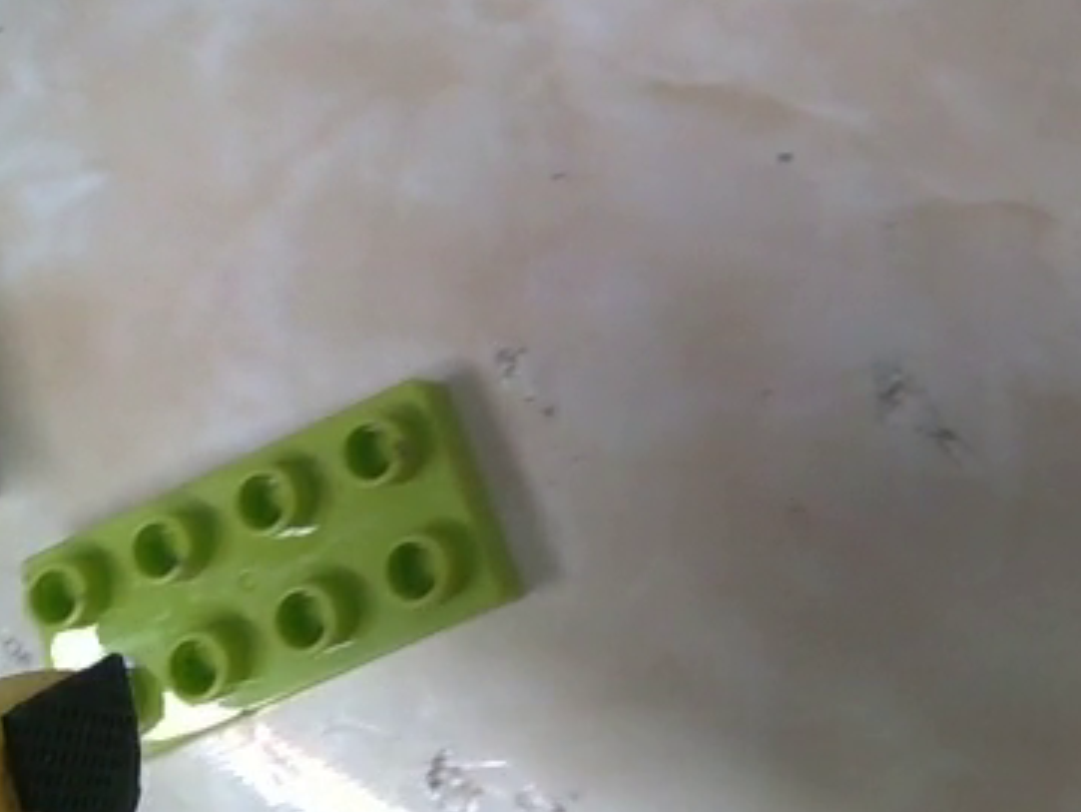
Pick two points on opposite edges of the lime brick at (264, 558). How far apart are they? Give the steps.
Actual span ≈ 3.1 cm
Edge pixels: (224, 469), (319, 682)
Span in the image = √((319 - 224)² + (682 - 469)²) = 233 px
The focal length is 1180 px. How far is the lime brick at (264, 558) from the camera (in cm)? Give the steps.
Distance from the camera = focal length × actual span / span in the image = 1180 × 3.1 / 233 = 15.7 cm
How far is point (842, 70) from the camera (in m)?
0.161
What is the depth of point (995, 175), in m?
0.154
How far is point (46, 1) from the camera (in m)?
0.188
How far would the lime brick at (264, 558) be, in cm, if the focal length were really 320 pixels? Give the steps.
Distance from the camera = focal length × actual span / span in the image = 320 × 3.1 / 233 = 4.3 cm
